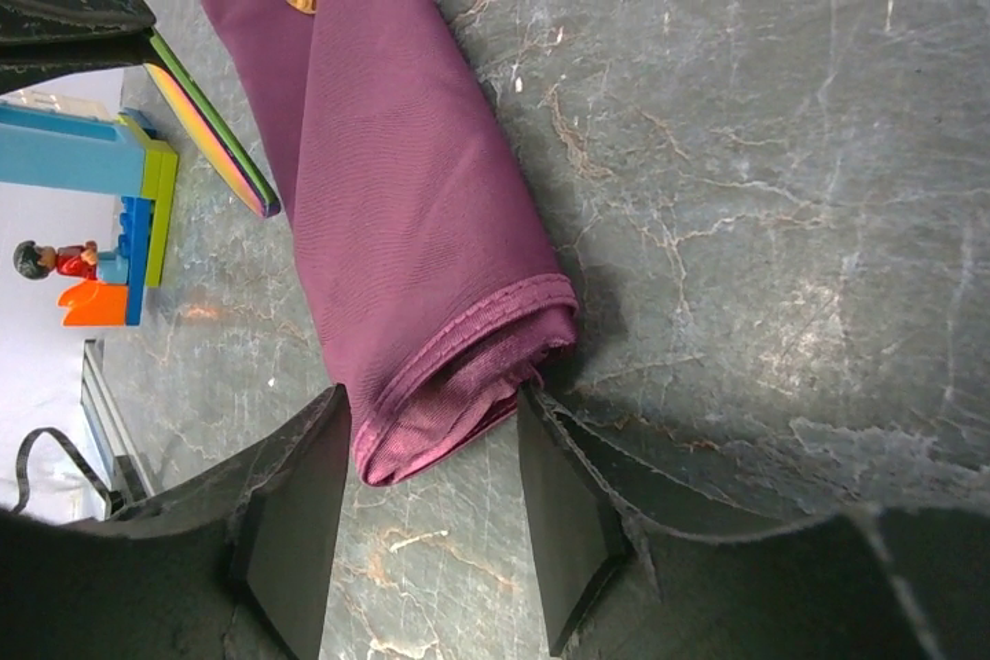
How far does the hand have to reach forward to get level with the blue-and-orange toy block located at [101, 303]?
About 19.1 centimetres.
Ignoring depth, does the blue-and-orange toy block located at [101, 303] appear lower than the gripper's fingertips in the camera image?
No.
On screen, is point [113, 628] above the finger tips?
No.
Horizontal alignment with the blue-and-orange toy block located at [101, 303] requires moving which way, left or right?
Left, I think.
